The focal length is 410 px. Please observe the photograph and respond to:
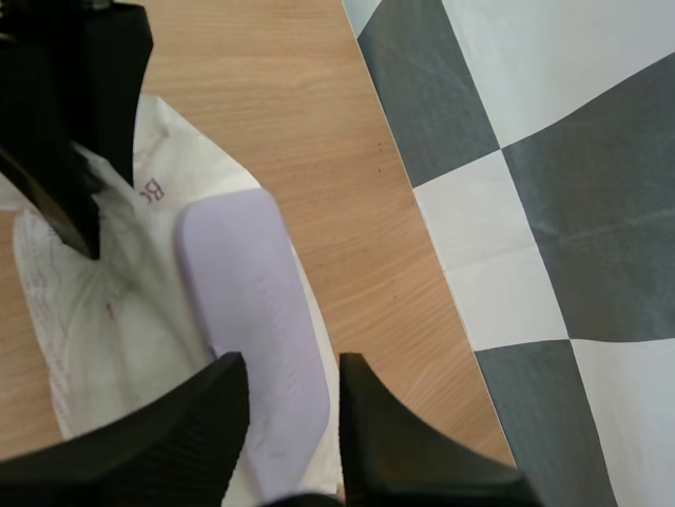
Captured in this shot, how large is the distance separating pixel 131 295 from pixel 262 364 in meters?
0.050

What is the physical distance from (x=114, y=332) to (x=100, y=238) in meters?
0.033

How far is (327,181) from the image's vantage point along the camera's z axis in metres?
0.312

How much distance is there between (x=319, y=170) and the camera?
0.309m

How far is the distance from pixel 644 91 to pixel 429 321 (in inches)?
8.28

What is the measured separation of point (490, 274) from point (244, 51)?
0.258m

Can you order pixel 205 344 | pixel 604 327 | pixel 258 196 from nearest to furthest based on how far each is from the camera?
pixel 205 344 < pixel 258 196 < pixel 604 327

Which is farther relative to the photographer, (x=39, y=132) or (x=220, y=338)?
(x=220, y=338)

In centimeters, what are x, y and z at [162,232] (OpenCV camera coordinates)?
(-5.6, -0.8, 12.8)

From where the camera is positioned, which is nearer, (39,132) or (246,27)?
(39,132)

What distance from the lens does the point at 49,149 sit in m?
0.111

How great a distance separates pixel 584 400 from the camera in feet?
0.997

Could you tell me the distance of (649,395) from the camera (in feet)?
0.867

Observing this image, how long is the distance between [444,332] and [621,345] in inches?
4.99

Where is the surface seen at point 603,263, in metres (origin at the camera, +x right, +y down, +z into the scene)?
(0.176, 0.004, 0.270)

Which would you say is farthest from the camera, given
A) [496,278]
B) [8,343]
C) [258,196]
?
[496,278]

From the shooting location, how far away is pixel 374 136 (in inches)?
13.83

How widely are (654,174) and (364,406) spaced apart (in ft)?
0.815

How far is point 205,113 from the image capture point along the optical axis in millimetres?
266

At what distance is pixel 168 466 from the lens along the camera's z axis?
0.070 m

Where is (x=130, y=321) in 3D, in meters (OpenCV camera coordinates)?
(-0.070, 0.021, 0.136)

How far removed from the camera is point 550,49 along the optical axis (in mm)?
269

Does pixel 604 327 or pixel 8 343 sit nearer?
pixel 8 343
